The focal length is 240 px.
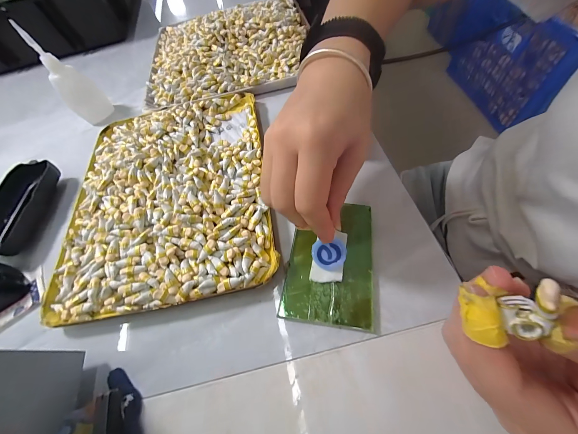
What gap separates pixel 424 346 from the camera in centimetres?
16.7

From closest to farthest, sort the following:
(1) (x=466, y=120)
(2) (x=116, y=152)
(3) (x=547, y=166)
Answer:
(3) (x=547, y=166) → (2) (x=116, y=152) → (1) (x=466, y=120)

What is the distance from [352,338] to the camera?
0.570ft

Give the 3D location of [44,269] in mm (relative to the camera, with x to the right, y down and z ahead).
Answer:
(-237, 51, 237)

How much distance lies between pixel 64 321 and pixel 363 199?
10.68 inches

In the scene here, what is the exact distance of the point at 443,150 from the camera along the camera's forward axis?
1159 millimetres

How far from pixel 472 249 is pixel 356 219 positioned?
18.8cm

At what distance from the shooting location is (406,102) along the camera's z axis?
1251 mm

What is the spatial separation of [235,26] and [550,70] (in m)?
1.161

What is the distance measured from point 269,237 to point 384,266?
0.314ft

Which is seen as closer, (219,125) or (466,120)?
(219,125)

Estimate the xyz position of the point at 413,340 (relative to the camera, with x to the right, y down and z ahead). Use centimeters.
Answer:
(8.6, 8.5, 16.9)

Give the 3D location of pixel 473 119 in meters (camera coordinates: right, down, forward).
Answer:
(0.849, -0.449, 1.124)

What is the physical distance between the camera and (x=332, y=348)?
173 millimetres

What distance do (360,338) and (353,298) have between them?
0.088ft

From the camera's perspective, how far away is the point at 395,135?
125.6cm

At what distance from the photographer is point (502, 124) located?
1.065 m

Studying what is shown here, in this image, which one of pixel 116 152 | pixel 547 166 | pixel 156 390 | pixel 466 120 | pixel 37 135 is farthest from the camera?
pixel 466 120

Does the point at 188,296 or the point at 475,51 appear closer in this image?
the point at 188,296

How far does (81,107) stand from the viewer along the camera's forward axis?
31.6 cm

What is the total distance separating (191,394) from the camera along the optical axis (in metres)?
0.171

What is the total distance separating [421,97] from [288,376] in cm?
143.9

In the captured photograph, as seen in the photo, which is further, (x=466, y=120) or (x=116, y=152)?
(x=466, y=120)
